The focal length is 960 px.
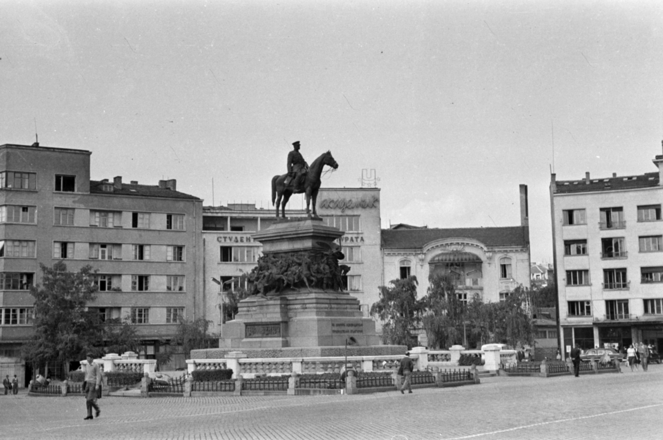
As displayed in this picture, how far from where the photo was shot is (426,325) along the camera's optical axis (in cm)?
7850

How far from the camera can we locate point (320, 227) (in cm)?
4044

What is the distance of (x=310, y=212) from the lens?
42.7m

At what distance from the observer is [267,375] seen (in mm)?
36219

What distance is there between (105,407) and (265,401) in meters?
5.49

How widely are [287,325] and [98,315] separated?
119 ft

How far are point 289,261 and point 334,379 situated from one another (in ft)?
27.9

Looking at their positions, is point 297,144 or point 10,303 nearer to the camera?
point 297,144

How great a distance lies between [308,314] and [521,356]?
3363 cm

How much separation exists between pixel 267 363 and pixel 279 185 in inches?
378

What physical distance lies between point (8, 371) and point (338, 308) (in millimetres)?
44572

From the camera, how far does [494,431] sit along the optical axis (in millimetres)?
19125

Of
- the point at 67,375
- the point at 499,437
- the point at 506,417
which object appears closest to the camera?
the point at 499,437

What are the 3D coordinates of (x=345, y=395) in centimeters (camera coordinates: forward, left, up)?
(3138, -47, -572)

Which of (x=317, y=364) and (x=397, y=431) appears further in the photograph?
(x=317, y=364)

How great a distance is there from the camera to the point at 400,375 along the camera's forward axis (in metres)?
33.1

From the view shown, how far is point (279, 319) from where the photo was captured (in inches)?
1532

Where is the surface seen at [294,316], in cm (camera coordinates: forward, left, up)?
(3912, 150, -394)

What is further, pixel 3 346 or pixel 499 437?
pixel 3 346

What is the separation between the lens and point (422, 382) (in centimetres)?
3494

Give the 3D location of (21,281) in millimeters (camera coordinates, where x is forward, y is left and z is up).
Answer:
(78750, 25479, -5072)

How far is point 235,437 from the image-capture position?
64.7ft

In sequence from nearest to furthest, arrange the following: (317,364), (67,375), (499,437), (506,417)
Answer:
(499,437) → (506,417) → (317,364) → (67,375)
